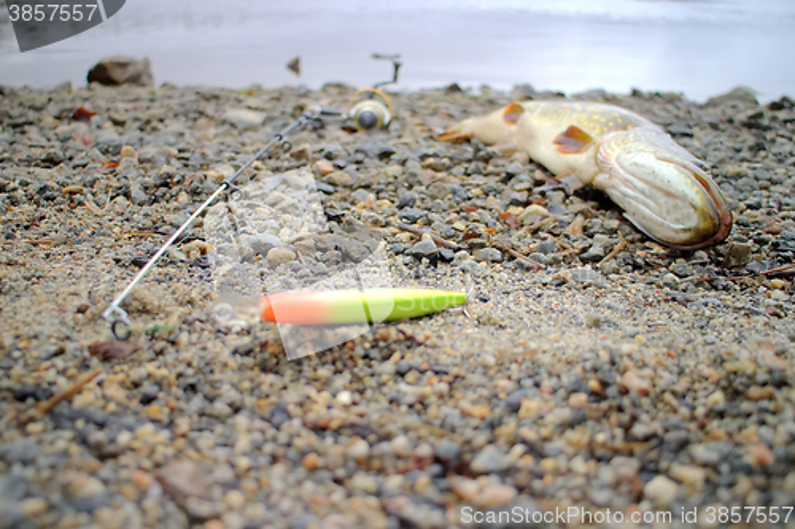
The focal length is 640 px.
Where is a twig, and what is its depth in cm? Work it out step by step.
Position in the image: (69, 391)
Opposite edges: (38, 412), (102, 369)
Apparent span = sqrt((102 - 38)**2 + (412 - 369)**2) = 77 px
Physical span ~ 3.9 cm
Depth = focal length * physical span / apparent span = 640 * 3.9 / 77 = 32.4 cm
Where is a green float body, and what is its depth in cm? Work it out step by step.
Position in the image: (356, 305)
Opposite edges: (263, 310), (465, 301)
Apparent span = sqrt((465 - 263)**2 + (310 - 301)**2) = 202 px
Physical span ~ 12.6 cm
Depth = focal length * physical span / apparent span = 640 * 12.6 / 202 = 39.9 cm
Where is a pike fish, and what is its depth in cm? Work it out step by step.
Position in the image: (614, 166)
Opposite edges: (461, 121), (729, 220)
Apparent span = sqrt((729 - 461)**2 + (220 - 121)**2) = 286 px
Physical span ~ 30.9 cm
Depth = focal length * physical span / apparent span = 640 * 30.9 / 286 = 69.1 cm
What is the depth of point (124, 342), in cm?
37.1
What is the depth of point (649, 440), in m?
0.320
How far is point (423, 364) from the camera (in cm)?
37.7
